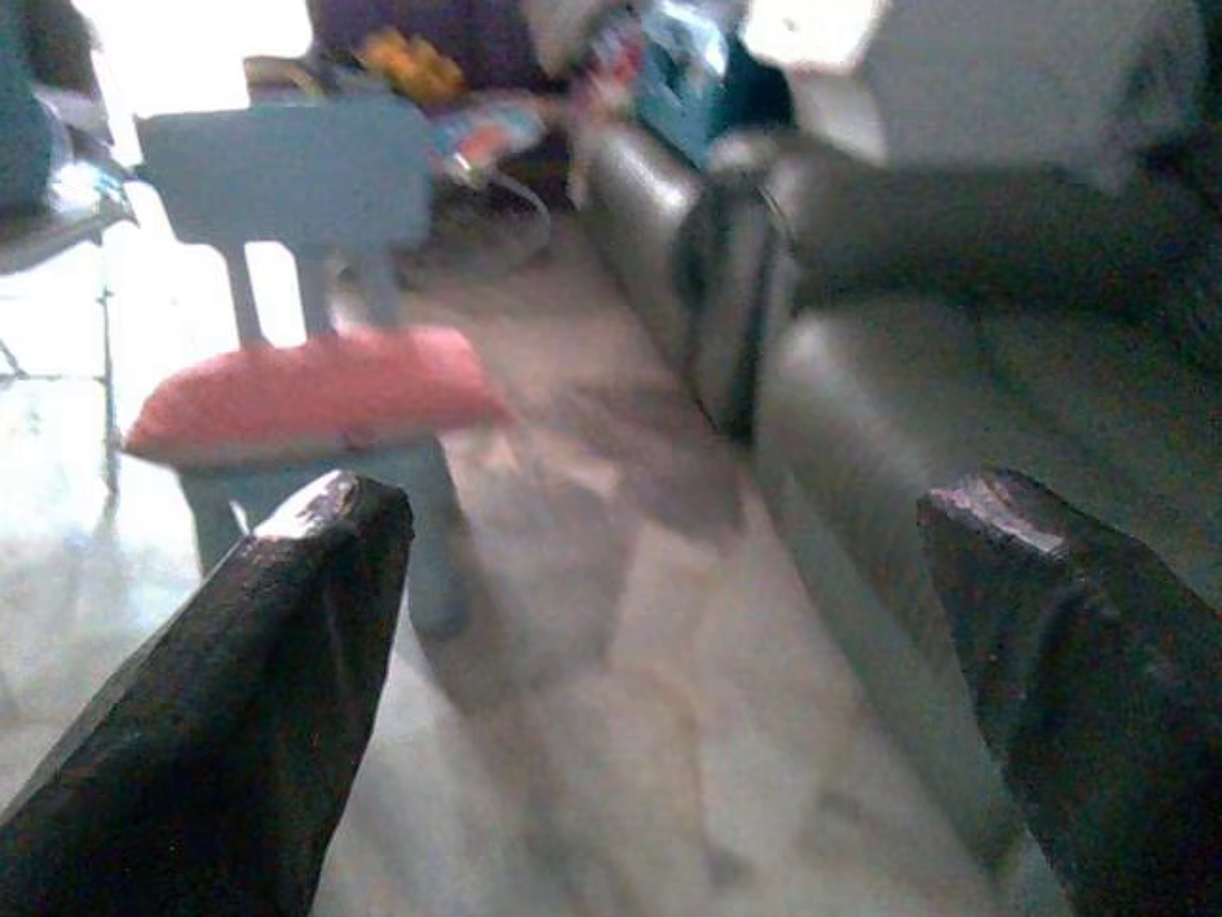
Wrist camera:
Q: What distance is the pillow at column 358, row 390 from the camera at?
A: 92.5 centimetres
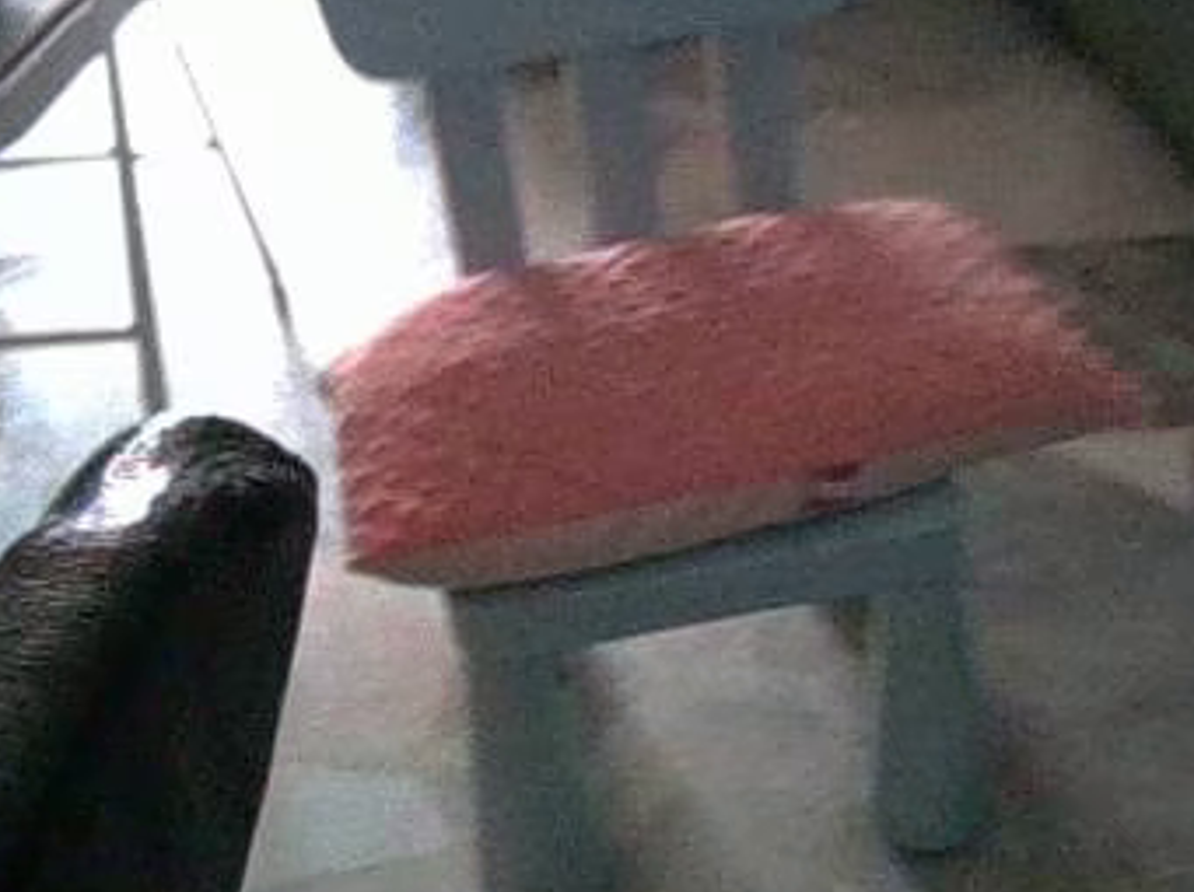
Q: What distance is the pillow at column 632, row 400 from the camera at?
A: 74.4 centimetres
